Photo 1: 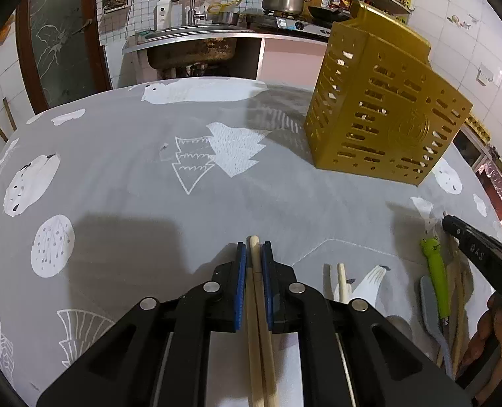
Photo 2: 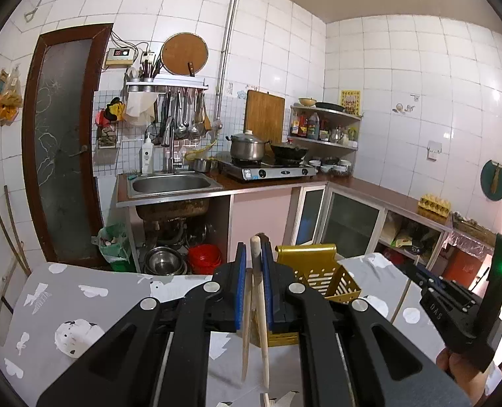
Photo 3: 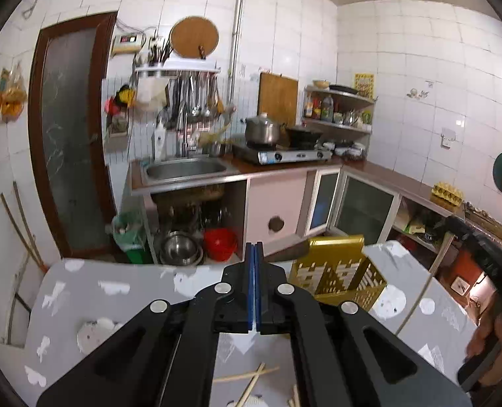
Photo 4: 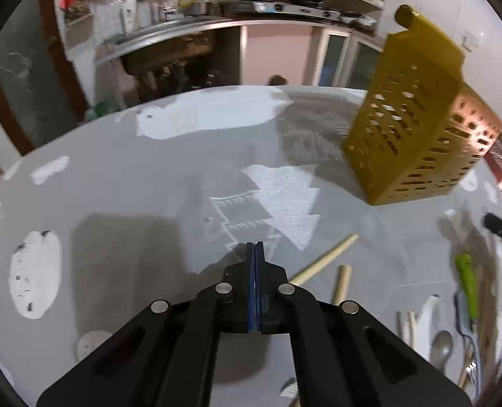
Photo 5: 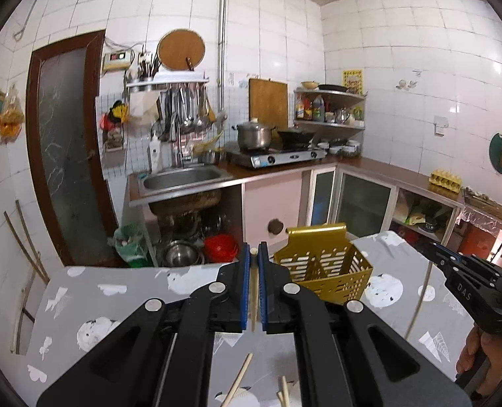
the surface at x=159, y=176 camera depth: 118 cm.
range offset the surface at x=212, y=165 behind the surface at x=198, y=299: 132 cm.
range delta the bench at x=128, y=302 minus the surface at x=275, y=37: -112 cm.
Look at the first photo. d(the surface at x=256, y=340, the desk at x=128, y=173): 16 cm.
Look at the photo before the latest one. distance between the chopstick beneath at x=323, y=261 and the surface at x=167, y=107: 22 cm.
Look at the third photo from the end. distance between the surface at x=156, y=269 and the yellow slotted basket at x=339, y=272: 38 cm.
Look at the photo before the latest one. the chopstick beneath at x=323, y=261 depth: 13 cm.
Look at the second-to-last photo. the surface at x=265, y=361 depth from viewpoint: 9 cm.
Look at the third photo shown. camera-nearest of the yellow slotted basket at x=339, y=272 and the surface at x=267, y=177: The yellow slotted basket at x=339, y=272.
